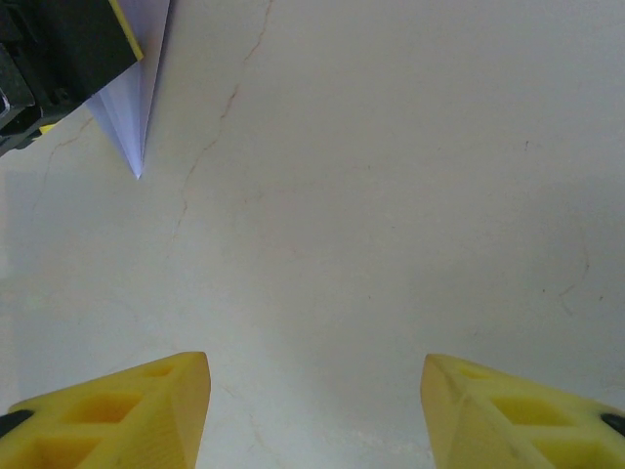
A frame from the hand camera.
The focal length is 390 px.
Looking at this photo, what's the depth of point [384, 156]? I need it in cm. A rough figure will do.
14 cm
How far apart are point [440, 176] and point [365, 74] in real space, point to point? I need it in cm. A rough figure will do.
5 cm
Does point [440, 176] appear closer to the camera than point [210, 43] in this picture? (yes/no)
yes
